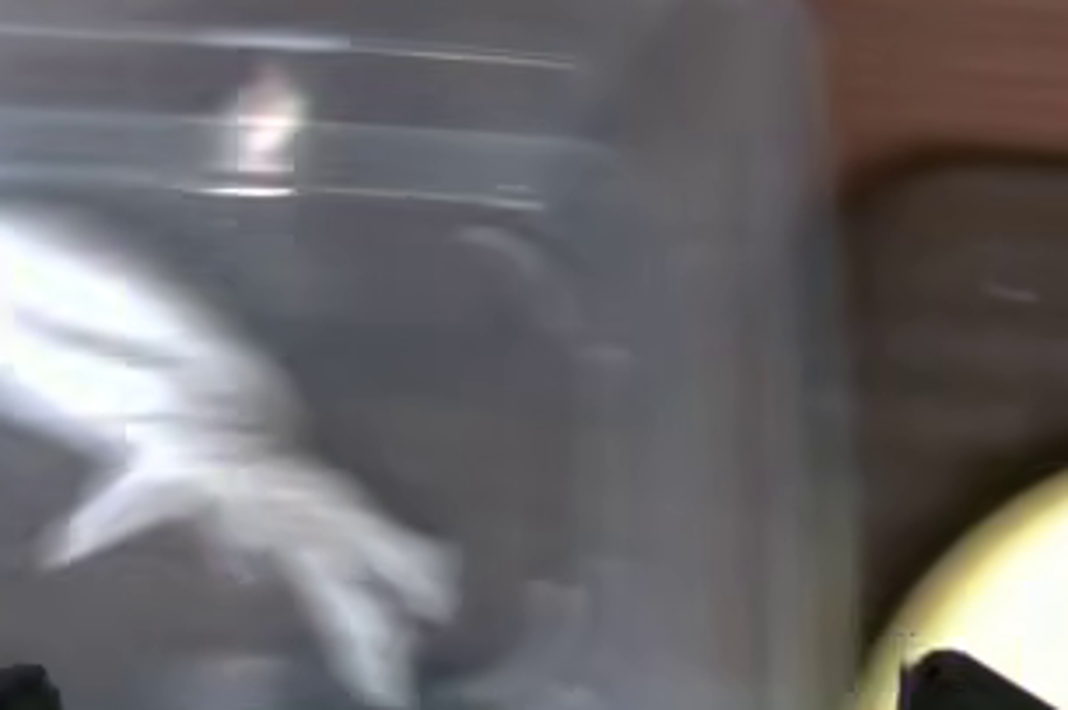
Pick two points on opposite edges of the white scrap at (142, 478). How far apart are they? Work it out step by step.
True size: about 6.0 cm
Opposite edges: (53, 567), (266, 355)
Apparent size = sqrt((266 - 53)^2 + (567 - 355)^2) = 301 px
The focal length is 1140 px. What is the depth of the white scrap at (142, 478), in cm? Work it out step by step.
Distance = focal length * true size / apparent size = 1140 * 6.0 / 301 = 22.7 cm
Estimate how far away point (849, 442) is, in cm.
25.0
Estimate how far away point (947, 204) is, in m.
0.256
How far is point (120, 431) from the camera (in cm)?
21.9
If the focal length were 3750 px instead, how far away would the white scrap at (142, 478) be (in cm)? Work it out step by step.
Distance = focal length * true size / apparent size = 3750 * 6.0 / 301 = 74.8 cm
